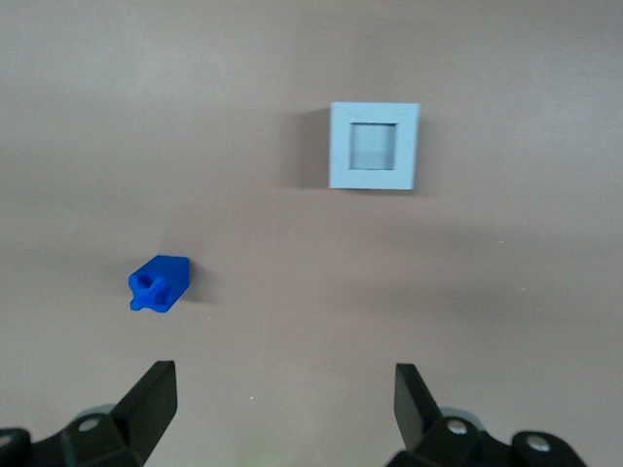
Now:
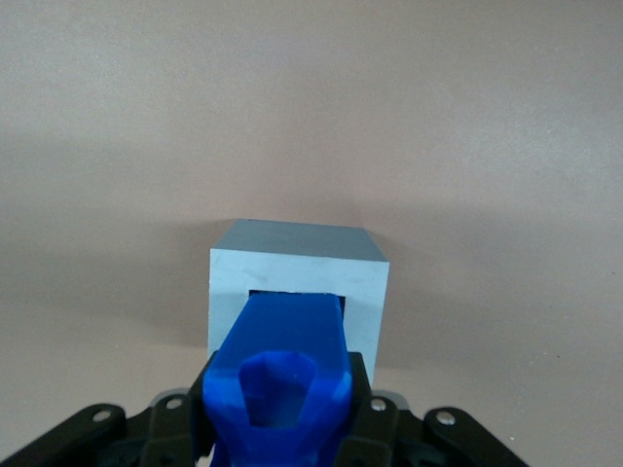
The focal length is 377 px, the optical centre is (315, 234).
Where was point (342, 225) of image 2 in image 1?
hidden
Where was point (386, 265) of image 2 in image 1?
[416, 104]
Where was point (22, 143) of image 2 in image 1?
[215, 73]
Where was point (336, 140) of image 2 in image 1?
[383, 57]
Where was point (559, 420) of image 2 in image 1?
[530, 228]
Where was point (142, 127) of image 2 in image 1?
[278, 58]
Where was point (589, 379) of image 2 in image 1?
[547, 199]
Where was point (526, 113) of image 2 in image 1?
[491, 32]
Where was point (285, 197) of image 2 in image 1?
[356, 92]
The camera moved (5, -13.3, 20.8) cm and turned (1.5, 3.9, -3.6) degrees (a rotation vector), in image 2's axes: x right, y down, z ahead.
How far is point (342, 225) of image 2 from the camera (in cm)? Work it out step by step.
Same point in image 1: hidden, so can't triangulate
Estimated depth ≈ 26.5 cm
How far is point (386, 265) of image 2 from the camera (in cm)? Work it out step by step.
Same point in image 1: (416, 104)
Lens distortion: small
With the camera's turn undone = (416, 104) rotated by (-1.5, -3.9, 3.6) degrees = (396, 123)
Parallax in y = 123 − 265 = -142 px
Pixels from centre = 123 − 234 = -111 px
Depth = (focal length × move down − pixels from centre × move ahead) ÷ parallax = (377 × (-13.3) − (-111) × 20.8) ÷ (-142) = (-5014.1 − (-2308.8)) ÷ (-142) = -2705.3 ÷ (-142) = 19.1 cm
